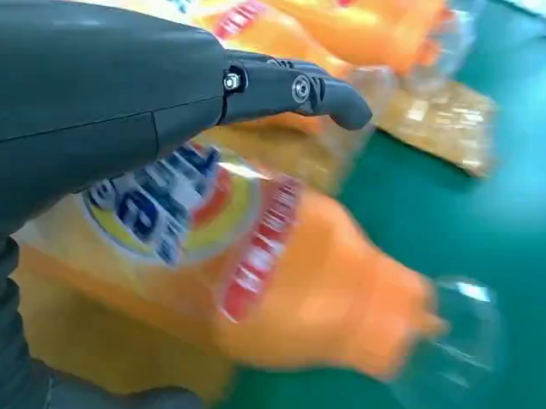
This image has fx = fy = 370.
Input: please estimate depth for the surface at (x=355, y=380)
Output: Relative to the camera, the surface at (x=355, y=380) sits at a depth of 18.8 centimeters.
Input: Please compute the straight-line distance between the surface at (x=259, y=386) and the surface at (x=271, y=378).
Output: Measured in 3D, the distance from the surface at (x=259, y=386) to the surface at (x=271, y=378) is 0.7 centimeters.
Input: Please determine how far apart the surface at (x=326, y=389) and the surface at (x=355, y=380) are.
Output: The surface at (x=355, y=380) lies at a distance from the surface at (x=326, y=389) of about 1.6 centimeters.
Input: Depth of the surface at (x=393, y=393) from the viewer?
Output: The camera is separated from the surface at (x=393, y=393) by 18.8 centimeters.
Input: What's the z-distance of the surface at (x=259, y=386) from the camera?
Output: From where the picture was taken, the surface at (x=259, y=386) is about 18.1 centimeters away.
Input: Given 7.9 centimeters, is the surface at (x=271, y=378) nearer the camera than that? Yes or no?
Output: No
